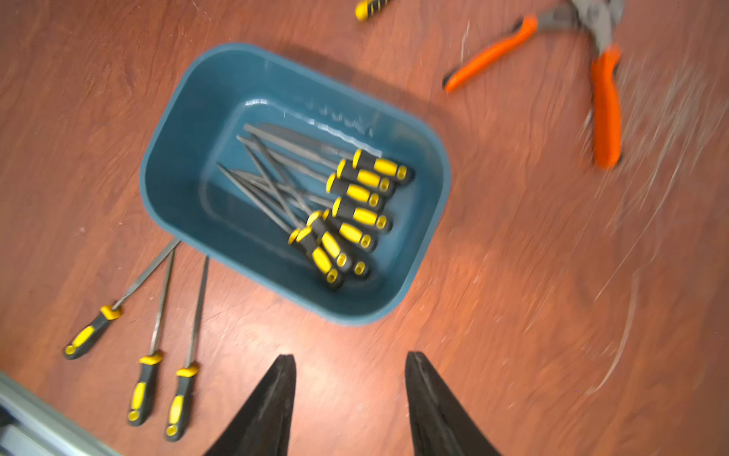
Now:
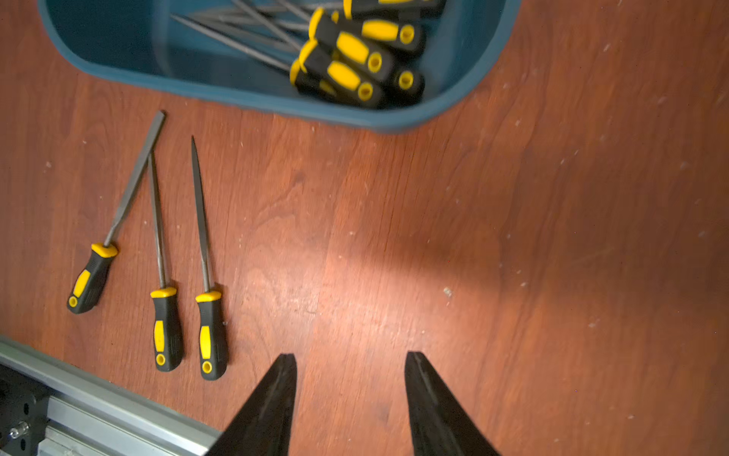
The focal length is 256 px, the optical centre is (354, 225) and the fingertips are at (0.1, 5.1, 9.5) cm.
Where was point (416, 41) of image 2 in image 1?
[370, 246]
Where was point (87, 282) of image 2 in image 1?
[89, 336]
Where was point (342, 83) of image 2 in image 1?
[319, 265]
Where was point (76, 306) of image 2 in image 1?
[71, 354]
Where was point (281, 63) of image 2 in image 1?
[286, 226]
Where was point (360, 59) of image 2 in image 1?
[333, 254]
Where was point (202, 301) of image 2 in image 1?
[182, 375]
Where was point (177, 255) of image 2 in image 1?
[170, 330]
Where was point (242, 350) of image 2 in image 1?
[201, 418]
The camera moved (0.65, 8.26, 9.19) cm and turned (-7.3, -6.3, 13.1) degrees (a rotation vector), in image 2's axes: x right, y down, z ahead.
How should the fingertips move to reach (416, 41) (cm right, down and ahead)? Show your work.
In image 1: (370, 246)
Lens distortion: small, but non-square pixels can throw off triangulation
Depth by eye ≈ 15.2 cm
Right of the camera ≈ 3.7 cm
Down from the camera ≈ -10.2 cm
Offset = (right, down, depth) - fingertips = (3.7, -10.2, 15.2) - (0.1, 5.1, 9.5) = (3.6, -15.3, 5.7) cm
Would the fingertips close on that exact spot? no
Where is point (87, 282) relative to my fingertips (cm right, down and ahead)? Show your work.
In image 1: (89, 336)
Lens distortion: small
Without the rotation = (89, 336) rotated by (7.3, 6.3, -13.1) degrees = (176, 337)
Shift in x = 176 - 87 = 89 px
Pixels from centre = 176 - 354 = -178 px
Depth = (focal length * move right - pixels from centre * move ahead) / shift = (256 * 0.65 - (-178) * 9.19) / 89 = (166.4 - (-1635.82)) / 89 = 1802.22 / 89 = 20.2 cm
Right of the camera ≈ -21.2 cm
Down from the camera ≈ 4.3 cm
Offset = (right, down, depth) - fingertips = (-21.2, 4.3, 20.2) - (0.1, 5.1, 9.5) = (-21.3, -0.8, 10.7) cm
Would the fingertips close on that exact spot? no
